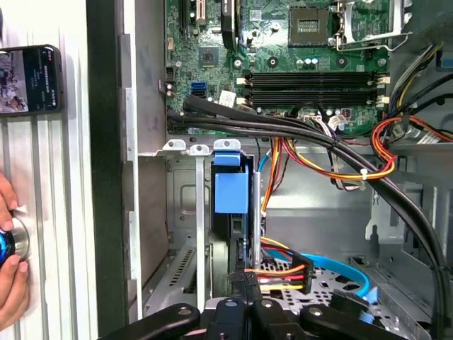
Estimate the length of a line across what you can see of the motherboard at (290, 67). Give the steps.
True span ≈ 24.3 cm
Opposite edges: (166, 66), (387, 68)
Apparent span = √((387 − 166)² + (68 − 66)²) = 221 px
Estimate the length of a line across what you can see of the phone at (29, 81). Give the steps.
True span ≈ 8.0 cm
Opposite edges: (27, 46), (32, 114)
Apparent span = √((32 − 27)² + (114 − 46)²) = 68 px
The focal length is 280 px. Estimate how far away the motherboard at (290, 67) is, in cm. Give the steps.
Distance = focal length × true span / apparent span = 280 × 24.3 / 221 = 30.8 cm
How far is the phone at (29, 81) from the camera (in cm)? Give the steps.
Distance = focal length × true span / apparent span = 280 × 8.0 / 68 = 32.9 cm
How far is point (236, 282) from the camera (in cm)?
14.8
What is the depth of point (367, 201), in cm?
33.3
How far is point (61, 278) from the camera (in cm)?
36.2
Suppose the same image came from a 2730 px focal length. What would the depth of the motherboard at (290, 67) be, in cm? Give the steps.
Distance = focal length × true span / apparent span = 2730 × 24.3 / 221 = 300.2 cm
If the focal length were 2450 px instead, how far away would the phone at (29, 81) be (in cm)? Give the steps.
Distance = focal length × true span / apparent span = 2450 × 8.0 / 68 = 288.2 cm
